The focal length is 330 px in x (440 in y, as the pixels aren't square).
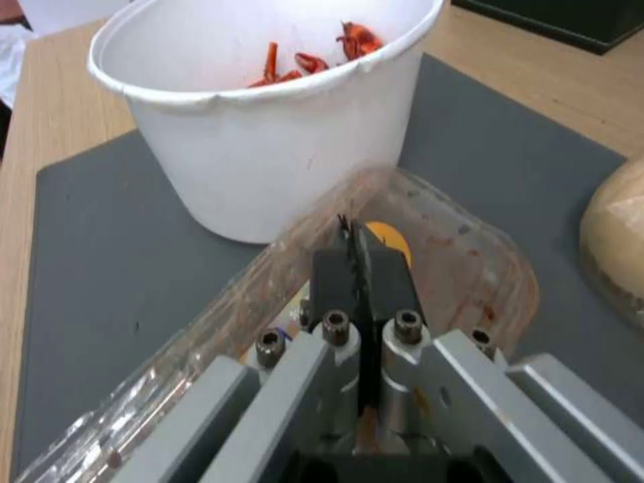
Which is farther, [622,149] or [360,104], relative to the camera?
[622,149]

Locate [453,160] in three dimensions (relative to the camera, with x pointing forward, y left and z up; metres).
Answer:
(0.239, -0.095, 0.044)

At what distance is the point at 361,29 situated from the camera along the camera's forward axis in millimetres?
285

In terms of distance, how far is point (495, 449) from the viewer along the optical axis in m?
0.063

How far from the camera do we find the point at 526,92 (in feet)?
0.952

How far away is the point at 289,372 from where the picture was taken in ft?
0.238

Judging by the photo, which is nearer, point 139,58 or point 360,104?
point 360,104

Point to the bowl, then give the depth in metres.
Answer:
(267, 147), 0.168 metres

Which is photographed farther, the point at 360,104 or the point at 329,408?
the point at 360,104

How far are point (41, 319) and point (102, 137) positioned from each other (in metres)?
0.157

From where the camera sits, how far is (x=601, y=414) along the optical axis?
0.064 meters

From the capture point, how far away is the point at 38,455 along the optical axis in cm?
14.8

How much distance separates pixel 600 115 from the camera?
0.260 meters

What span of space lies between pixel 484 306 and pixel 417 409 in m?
0.093

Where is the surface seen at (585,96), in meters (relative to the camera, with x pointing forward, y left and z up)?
(0.276, -0.224, 0.093)

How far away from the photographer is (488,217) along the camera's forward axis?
0.202 m

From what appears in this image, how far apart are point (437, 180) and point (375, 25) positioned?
120 mm

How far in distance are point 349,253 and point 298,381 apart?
59 mm
